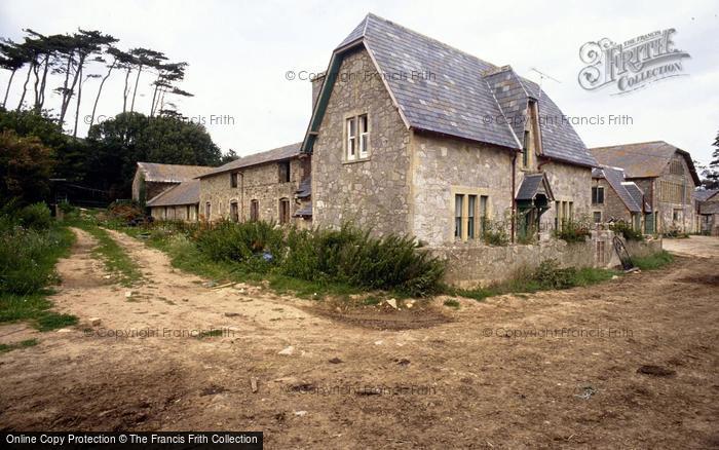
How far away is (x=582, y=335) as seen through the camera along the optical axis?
7.55m

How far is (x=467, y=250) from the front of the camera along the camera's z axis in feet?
37.0

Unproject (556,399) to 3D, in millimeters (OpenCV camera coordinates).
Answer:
(2277, 2015, 4723)

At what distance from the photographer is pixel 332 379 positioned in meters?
5.23

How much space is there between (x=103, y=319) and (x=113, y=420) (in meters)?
4.66

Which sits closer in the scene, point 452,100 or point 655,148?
point 452,100

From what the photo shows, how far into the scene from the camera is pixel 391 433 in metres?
3.92

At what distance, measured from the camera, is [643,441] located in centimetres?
379

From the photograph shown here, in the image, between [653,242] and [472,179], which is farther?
[653,242]

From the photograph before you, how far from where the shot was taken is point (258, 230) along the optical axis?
572 inches

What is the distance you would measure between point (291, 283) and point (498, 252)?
6.05 m

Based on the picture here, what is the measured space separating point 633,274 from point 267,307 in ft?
46.8

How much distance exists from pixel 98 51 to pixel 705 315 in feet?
219

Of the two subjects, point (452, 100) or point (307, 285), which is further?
point (452, 100)

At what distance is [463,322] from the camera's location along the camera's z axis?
8703mm

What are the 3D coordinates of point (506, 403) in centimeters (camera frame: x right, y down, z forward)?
(167, 202, 462)

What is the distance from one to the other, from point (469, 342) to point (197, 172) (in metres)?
45.7

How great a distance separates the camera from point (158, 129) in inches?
2041

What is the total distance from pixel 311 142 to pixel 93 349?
11.7 meters

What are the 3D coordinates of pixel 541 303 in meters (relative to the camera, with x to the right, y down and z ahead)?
(4.75, 2.05, 10.63)

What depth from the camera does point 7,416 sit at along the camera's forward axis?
409cm

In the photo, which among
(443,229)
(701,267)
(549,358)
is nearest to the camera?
(549,358)

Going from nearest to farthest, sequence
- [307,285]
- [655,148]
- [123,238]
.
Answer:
[307,285]
[123,238]
[655,148]
